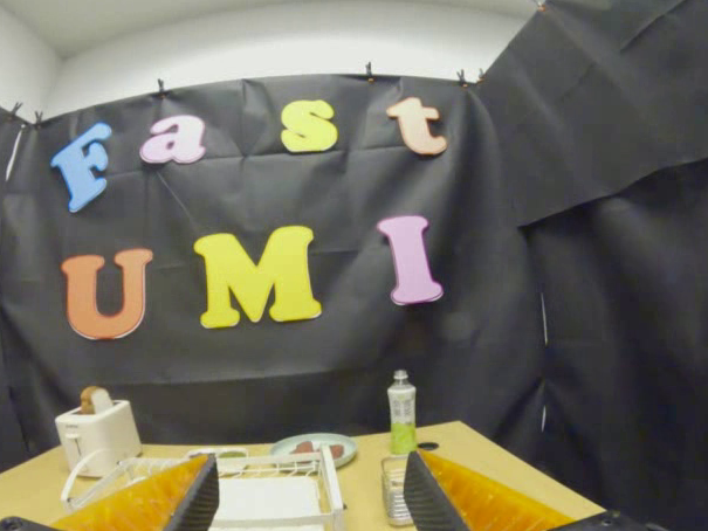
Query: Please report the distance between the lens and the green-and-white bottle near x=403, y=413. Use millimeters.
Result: Around 744mm
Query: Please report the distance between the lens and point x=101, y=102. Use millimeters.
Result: Around 1171mm
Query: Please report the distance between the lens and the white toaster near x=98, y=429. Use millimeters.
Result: Around 575mm
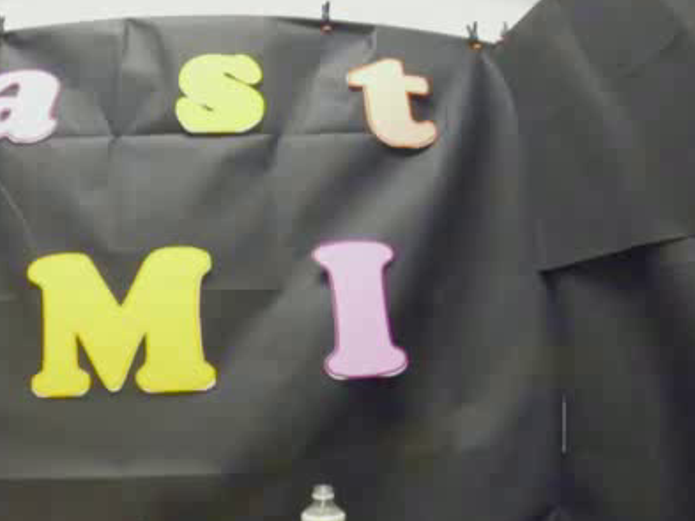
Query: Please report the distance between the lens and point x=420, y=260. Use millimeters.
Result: Around 1169mm
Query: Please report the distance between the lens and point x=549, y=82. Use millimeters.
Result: Around 1172mm
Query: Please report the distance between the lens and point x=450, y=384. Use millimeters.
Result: Around 1127mm
